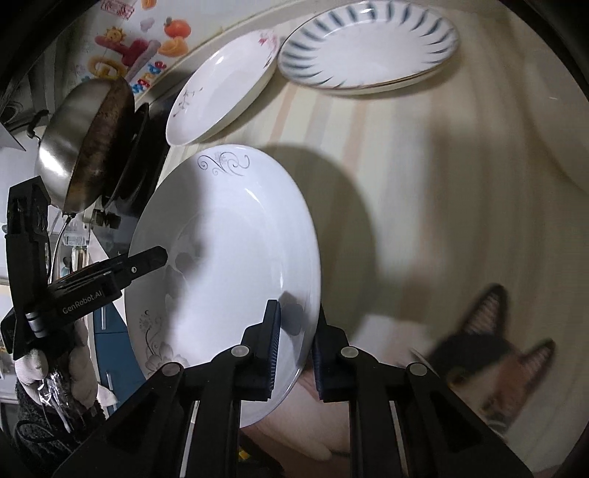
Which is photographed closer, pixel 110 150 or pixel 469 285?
pixel 469 285

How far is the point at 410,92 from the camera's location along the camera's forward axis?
0.397 ft

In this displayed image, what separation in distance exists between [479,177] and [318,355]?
0.440ft

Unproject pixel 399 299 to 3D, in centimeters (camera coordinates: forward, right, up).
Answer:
(12.0, 6.2, -3.1)

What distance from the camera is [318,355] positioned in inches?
2.90

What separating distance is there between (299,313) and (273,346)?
27mm

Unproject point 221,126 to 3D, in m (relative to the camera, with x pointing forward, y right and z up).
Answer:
(0.207, -0.077, 0.130)

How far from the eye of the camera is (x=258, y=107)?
19.4 cm

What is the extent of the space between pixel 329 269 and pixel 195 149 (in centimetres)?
22.4

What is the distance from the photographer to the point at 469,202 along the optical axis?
101mm

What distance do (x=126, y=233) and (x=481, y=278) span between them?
488mm

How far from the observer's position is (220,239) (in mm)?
155

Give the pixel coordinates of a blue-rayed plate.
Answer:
[368, 48]

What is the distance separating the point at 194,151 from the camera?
0.808ft

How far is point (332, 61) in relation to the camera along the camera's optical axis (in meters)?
0.16

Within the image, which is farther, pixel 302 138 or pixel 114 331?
pixel 114 331

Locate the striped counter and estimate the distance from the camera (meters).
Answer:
[423, 154], 0.116 meters

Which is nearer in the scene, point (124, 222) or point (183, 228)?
point (183, 228)

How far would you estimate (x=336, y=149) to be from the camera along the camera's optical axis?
0.481ft
